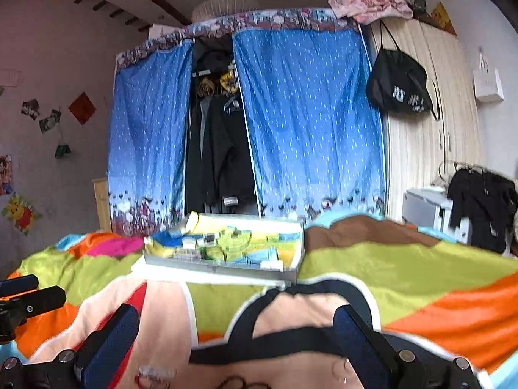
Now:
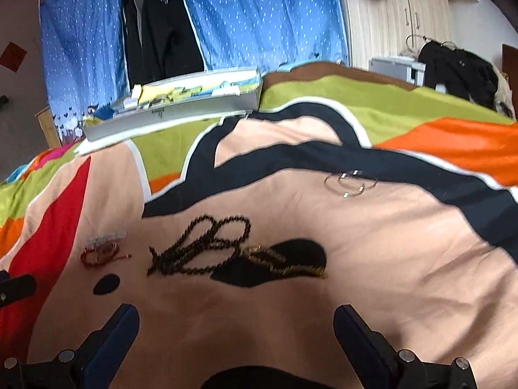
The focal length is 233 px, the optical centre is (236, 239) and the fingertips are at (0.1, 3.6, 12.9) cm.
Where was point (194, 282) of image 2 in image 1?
out of view
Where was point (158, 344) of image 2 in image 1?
out of view
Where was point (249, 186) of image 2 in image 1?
[277, 359]
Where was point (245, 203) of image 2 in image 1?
[271, 373]
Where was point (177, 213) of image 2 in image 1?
[217, 367]
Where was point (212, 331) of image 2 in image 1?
out of view
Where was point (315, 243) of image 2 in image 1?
out of view
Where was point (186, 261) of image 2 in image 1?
out of view
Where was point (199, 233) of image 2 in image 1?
[231, 388]
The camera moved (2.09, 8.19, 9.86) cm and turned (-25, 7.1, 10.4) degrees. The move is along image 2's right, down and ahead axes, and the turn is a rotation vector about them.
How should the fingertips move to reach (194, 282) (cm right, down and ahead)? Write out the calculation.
In image 1: out of view, so can't triangulate
Estimated depth ~ 19.3 cm
Right of the camera ~ -3.6 cm
Down from the camera ~ 3.7 cm
From the fingertips = (right, down, depth) - fingertips = (-3.6, 3.7, 19.3) - (0.1, 3.6, 12.9) = (-3.7, 0.1, 6.4) cm
Would closing now pinch that exact spot? no
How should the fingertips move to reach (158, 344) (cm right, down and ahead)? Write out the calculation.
In image 1: out of view, so can't triangulate
Estimated depth ~ 14.2 cm
Right of the camera ~ -5.4 cm
Down from the camera ~ 7.2 cm
From the fingertips = (right, down, depth) - fingertips = (-5.4, 7.2, 14.2) - (0.1, 3.6, 12.9) = (-5.5, 3.6, 1.3) cm
Would closing now pinch that exact spot? no
